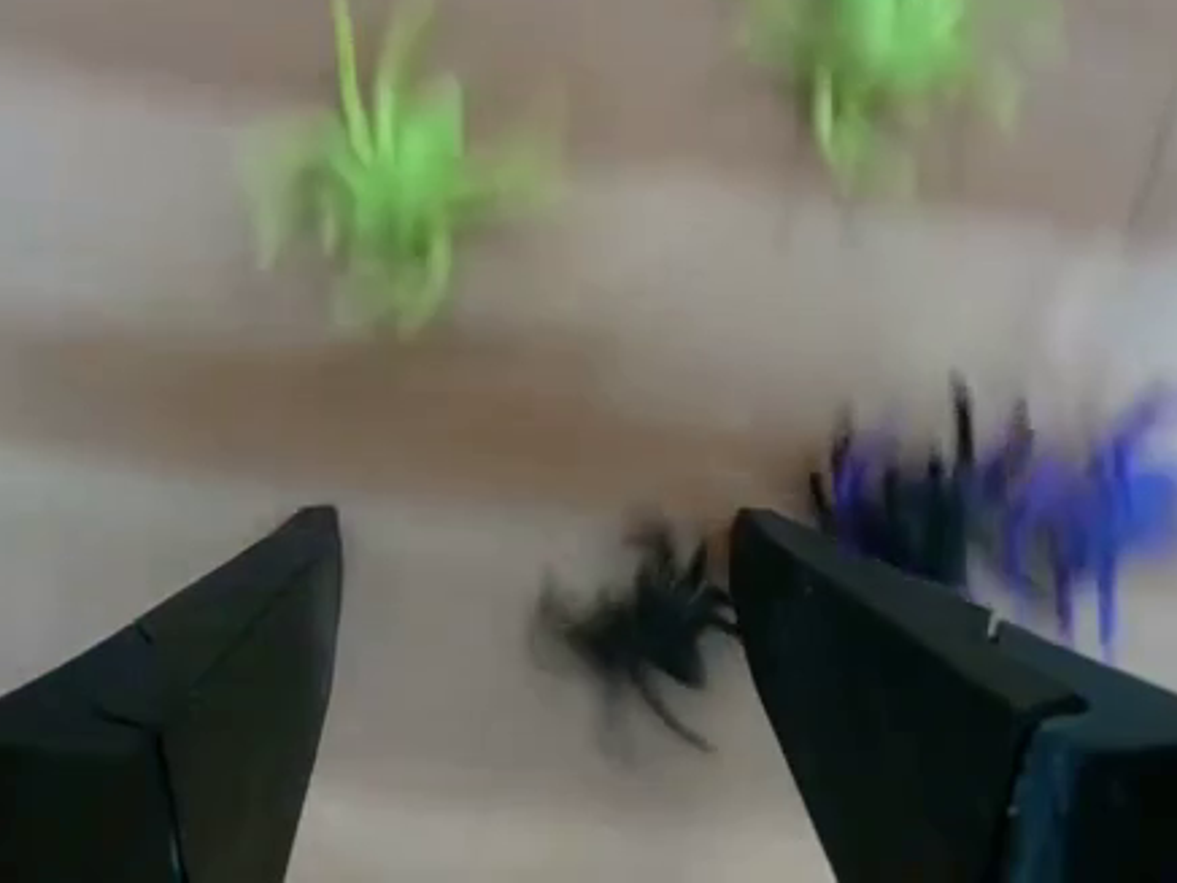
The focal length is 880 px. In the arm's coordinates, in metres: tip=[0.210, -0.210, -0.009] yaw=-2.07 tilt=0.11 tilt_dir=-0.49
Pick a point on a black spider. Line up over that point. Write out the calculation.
Black spider: pixel (638, 625)
Where the gripper would land: (549, 543)
Gap right in the picture: about 0.012 m
Gap up in the picture: about -0.012 m
Picture right, in the arm's axes = (cos(yaw), sin(yaw)) = (cos(-2.07), sin(-2.07)) = (-0.479, -0.878)
Picture up, in the arm's axes = (-sin(yaw), cos(yaw)) = (0.878, -0.479)
Move = gap right * picture right + gap up * picture up = 0.012 * (-0.479, -0.878) + (-0.012) * (0.878, -0.479) = (-0.016, -0.005) m
Goal = tip + move = (0.210, -0.210) + (-0.016, -0.005) = (0.194, -0.215) m
Length of the move = sqrt((-0.016)^2 + (-0.005)^2) = 0.017 m
Lined up before the move (within 0.02 m)? 0.017 < 0.02, so yes
